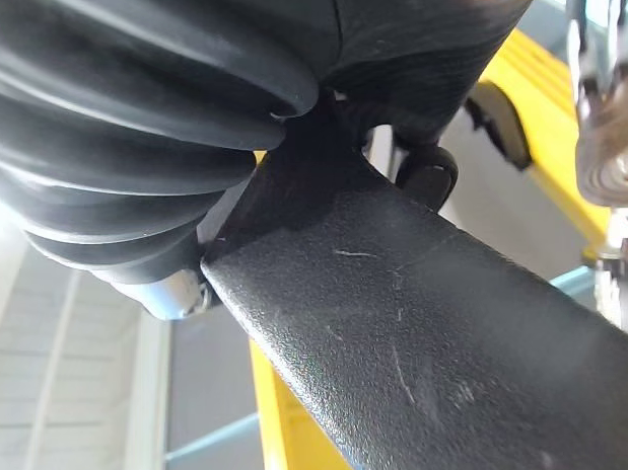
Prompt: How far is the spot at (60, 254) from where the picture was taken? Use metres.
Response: About 0.062 m.

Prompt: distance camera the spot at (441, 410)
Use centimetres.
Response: Somewhere near 5.5 cm.

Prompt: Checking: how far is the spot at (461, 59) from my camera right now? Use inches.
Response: I'd say 2.6 in.

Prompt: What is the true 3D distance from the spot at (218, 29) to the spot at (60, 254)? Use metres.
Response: That's roughly 0.056 m.

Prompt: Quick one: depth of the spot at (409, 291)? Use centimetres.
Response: Roughly 6.4 cm.

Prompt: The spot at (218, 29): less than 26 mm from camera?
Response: No.

